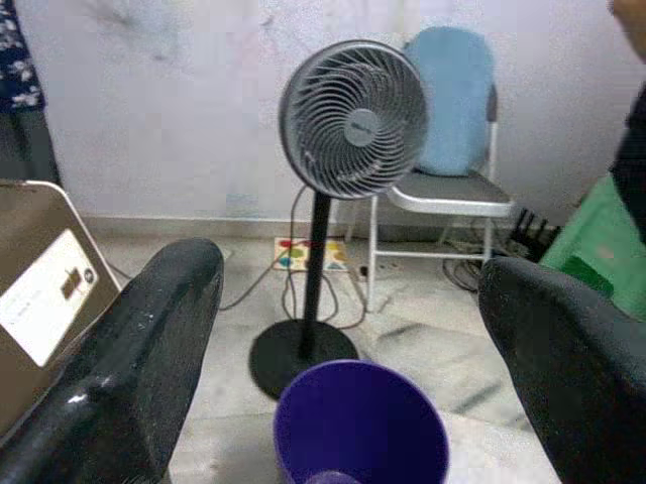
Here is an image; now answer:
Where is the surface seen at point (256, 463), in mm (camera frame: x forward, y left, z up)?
(842, 139, -456)

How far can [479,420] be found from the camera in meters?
0.994

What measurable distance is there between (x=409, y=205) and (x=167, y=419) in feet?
3.582

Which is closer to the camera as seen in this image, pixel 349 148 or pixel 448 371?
pixel 349 148

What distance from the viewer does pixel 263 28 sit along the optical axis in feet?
3.935

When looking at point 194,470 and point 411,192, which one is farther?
point 411,192

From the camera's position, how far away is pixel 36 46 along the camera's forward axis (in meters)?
1.114

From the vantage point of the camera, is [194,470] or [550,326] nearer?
[550,326]

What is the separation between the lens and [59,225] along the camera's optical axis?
0.314 meters

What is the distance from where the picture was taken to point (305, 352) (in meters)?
1.032

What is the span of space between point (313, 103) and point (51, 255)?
0.454 meters

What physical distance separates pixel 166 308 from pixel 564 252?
1227 mm

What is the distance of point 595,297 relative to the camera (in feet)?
0.236

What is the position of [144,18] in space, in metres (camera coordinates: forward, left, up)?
(1.131, 0.499, 0.624)

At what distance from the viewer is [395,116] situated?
0.692 metres

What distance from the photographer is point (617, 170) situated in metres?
0.921
